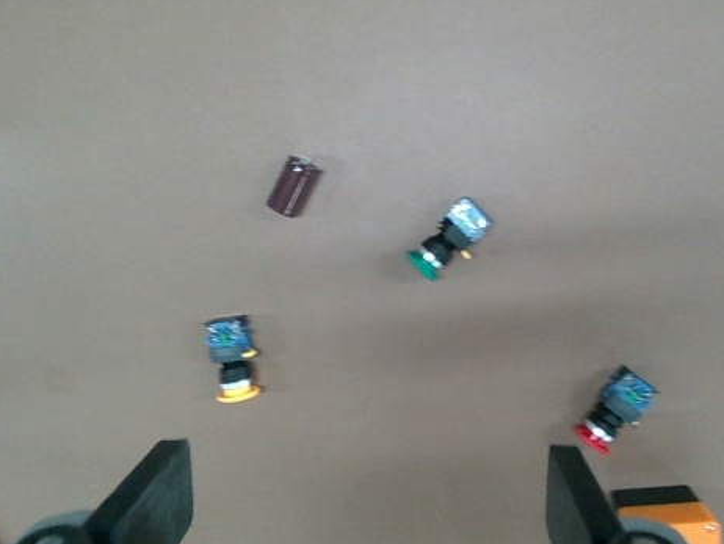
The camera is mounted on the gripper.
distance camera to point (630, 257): 0.540 m
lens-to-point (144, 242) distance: 0.611 m
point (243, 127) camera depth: 0.576 m
